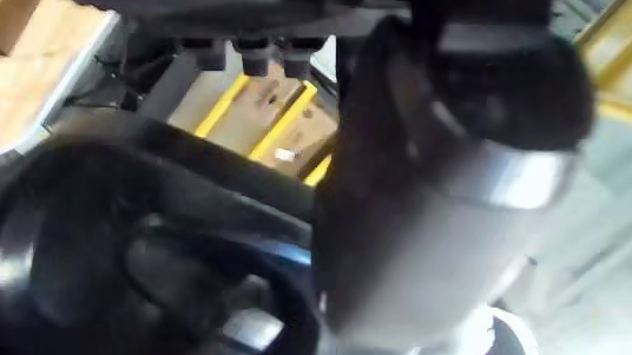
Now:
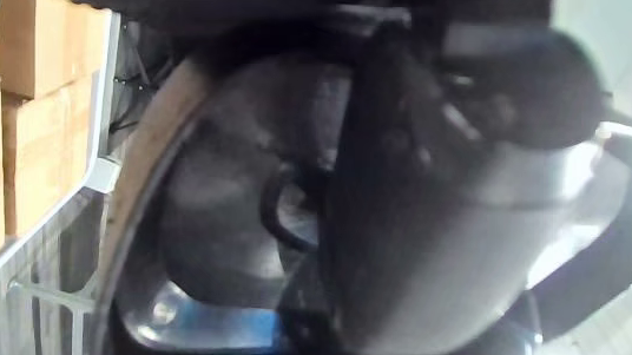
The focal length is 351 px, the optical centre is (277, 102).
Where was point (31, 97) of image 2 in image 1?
[6, 54]
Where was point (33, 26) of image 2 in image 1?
out of view
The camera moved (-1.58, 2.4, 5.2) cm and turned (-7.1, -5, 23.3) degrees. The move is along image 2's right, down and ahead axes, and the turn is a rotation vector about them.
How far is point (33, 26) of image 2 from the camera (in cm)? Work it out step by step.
Match in image 1: out of view, so can't triangulate
Depth by eye ≈ 42.6 cm
